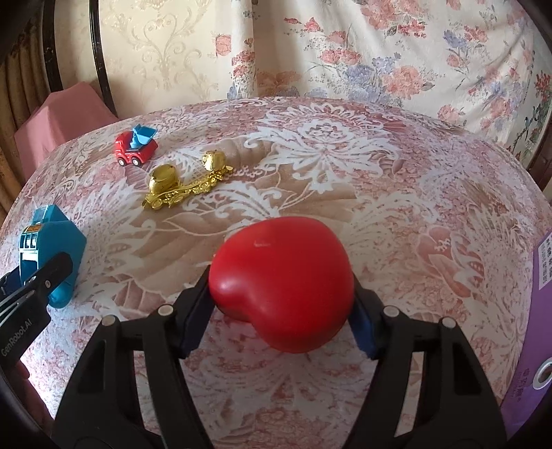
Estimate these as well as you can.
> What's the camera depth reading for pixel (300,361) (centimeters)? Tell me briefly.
9.2 centimetres or so.
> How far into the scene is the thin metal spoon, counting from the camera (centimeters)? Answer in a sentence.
I don't see a thin metal spoon.
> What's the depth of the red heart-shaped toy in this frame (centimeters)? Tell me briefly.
Close to 7.4 centimetres.
